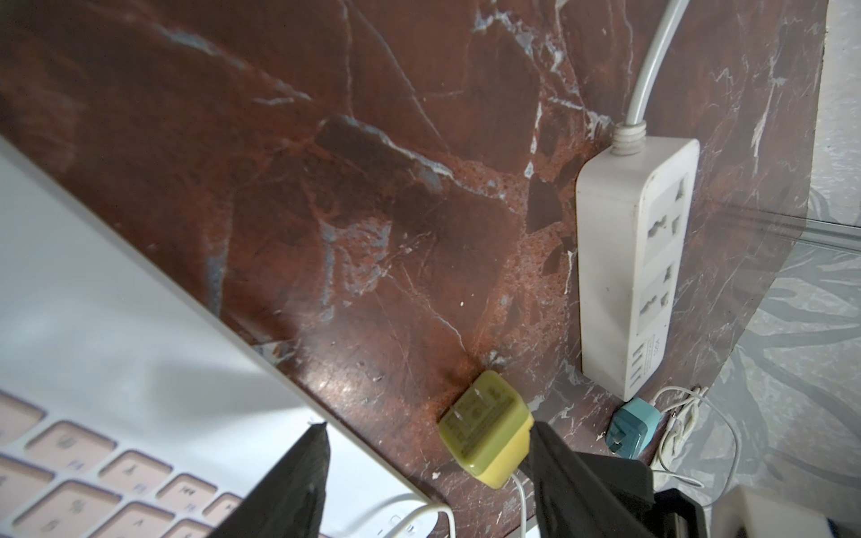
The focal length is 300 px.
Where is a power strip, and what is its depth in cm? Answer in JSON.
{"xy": [610, 260], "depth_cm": 15.6}
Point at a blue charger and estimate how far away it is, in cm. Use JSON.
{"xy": [633, 426], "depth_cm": 28.5}
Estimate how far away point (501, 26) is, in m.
0.102
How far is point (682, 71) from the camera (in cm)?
16.9
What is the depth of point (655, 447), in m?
0.456
